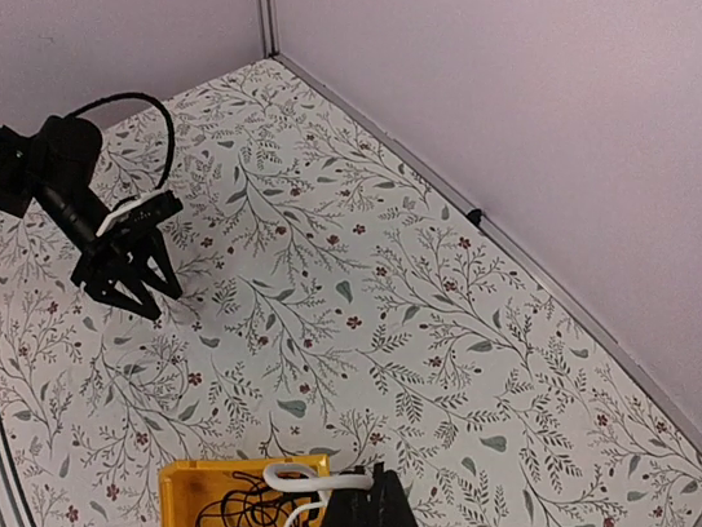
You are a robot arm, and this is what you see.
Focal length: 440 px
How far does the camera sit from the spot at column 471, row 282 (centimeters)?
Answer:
Approx. 55.7 cm.
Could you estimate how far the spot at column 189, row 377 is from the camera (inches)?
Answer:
Approx. 18.9 in.
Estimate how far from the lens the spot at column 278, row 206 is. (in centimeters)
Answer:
Approx. 62.9 cm.
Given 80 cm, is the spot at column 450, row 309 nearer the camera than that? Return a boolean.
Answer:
True
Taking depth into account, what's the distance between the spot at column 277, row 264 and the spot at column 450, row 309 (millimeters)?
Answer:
Approx. 229 mm.
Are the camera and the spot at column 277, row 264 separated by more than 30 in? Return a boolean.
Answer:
False
